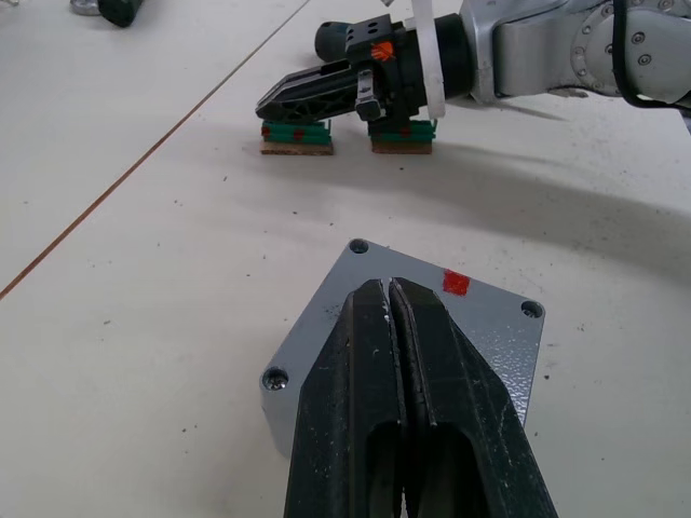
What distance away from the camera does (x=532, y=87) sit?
257 mm

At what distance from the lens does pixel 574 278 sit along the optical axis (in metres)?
0.238

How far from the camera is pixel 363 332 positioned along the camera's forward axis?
0.232ft

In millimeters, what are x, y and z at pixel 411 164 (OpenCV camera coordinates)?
(47, -67, 299)

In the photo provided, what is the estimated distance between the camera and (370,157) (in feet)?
0.992

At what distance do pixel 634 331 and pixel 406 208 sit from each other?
5.53 inches

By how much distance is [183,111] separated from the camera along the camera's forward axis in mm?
336

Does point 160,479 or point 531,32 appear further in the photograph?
point 531,32

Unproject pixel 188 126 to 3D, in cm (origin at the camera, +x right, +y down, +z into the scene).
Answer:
(-12.0, -10.1, 32.2)

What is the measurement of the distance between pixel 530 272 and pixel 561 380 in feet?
0.219

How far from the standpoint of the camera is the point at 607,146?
337mm

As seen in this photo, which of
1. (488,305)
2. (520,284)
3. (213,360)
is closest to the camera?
(488,305)

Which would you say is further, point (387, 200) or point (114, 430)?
point (387, 200)

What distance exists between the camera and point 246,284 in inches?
8.82

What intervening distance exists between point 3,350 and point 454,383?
0.730 ft

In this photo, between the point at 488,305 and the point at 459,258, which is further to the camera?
the point at 459,258

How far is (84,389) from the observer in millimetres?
184

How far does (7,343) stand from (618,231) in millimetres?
346

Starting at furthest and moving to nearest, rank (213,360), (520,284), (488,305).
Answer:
(520,284) → (213,360) → (488,305)

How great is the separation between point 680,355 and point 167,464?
242 millimetres

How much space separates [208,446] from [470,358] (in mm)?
141

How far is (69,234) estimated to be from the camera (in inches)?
9.55

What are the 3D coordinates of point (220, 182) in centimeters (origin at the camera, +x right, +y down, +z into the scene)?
(-8.2, -5.0, 27.9)
